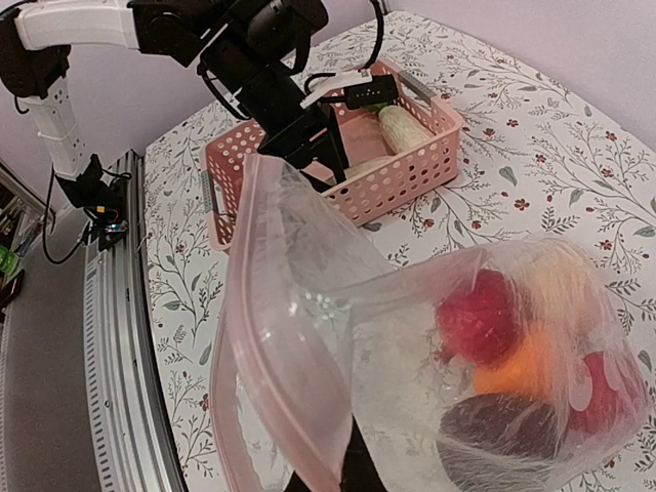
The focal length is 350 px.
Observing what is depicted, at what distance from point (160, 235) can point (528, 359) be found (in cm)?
52.7

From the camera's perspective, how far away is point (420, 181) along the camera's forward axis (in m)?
0.375

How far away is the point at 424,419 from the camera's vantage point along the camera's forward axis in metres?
0.244

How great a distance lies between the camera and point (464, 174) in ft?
1.295

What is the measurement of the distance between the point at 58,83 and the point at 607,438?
2.358 ft

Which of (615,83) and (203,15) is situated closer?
(203,15)

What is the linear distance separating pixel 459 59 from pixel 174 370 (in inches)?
25.63

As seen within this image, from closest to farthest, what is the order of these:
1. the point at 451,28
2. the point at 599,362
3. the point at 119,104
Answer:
1. the point at 599,362
2. the point at 451,28
3. the point at 119,104

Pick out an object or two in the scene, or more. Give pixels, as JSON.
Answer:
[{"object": "zip-top bag", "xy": [297, 308]}]

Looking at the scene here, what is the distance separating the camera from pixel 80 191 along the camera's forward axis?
0.504m

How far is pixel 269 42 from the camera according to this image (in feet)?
0.870

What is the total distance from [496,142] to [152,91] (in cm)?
72.4

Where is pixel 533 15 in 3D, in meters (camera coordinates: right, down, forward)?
(0.317, -0.355, 0.398)

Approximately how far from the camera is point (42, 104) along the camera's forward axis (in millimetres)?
342

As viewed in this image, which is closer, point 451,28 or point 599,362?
point 599,362

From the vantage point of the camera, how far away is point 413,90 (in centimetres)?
39.4

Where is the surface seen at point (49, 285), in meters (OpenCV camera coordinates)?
(-0.600, 0.089, 0.579)

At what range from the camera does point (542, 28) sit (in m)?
0.399
